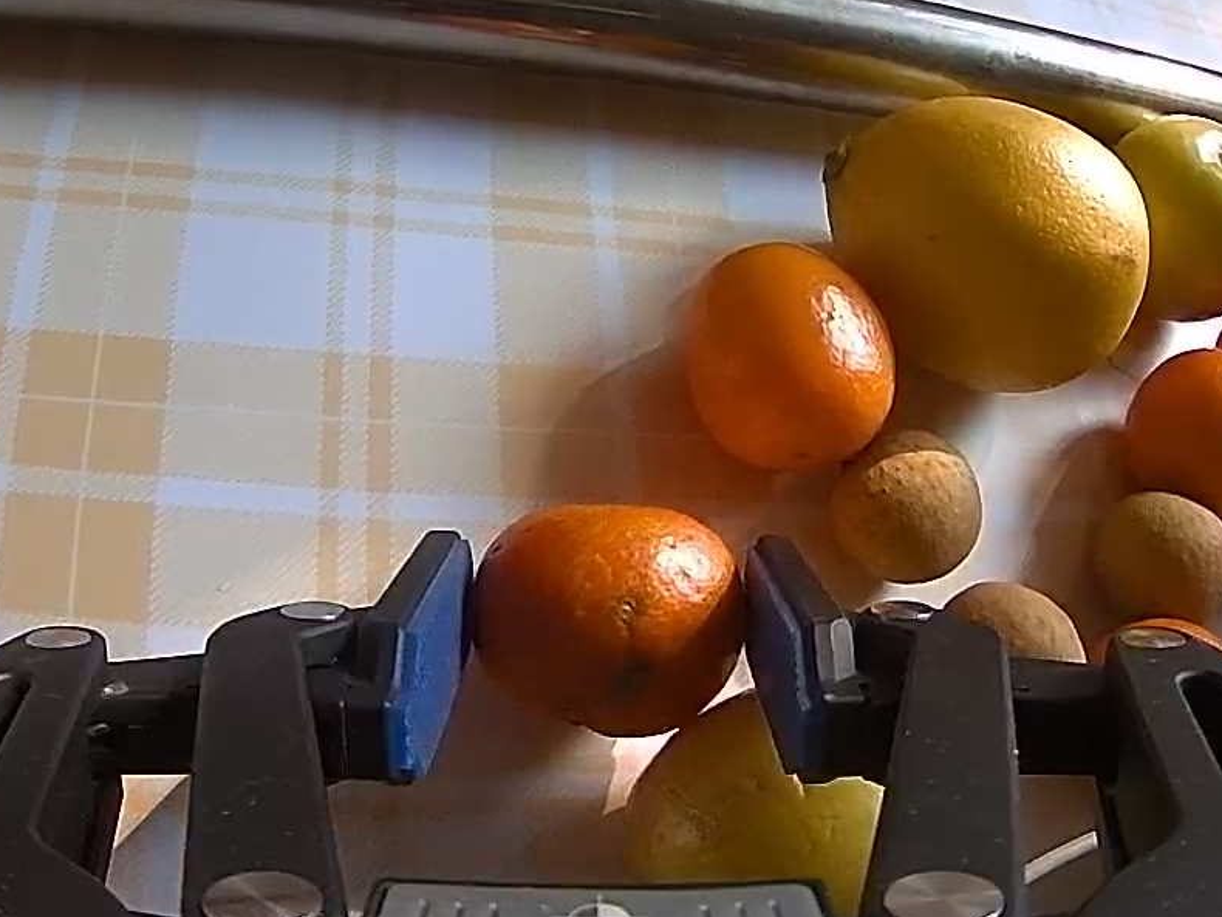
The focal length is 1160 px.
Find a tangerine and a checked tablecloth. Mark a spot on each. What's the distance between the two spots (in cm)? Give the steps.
Tangerine: pixel (610, 611), depth ~ 13.6 cm
Checked tablecloth: pixel (6, 294), depth ~ 18.1 cm
Gap in the image plane ~ 11.0 cm
Depth gap = 18.1 - 13.6 = 4.5 cm
Distance = sqrt(gap in the image plane**2 + depth gap**2) = sqrt(11.0**2 + 4.5**2) = 11.9 cm
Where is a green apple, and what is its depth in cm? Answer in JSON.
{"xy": [1213, 217], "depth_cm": 22.7}
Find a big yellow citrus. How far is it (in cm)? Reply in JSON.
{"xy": [989, 240], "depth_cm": 19.1}
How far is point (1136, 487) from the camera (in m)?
0.226
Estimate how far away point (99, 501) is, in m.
0.168
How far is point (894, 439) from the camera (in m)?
0.194
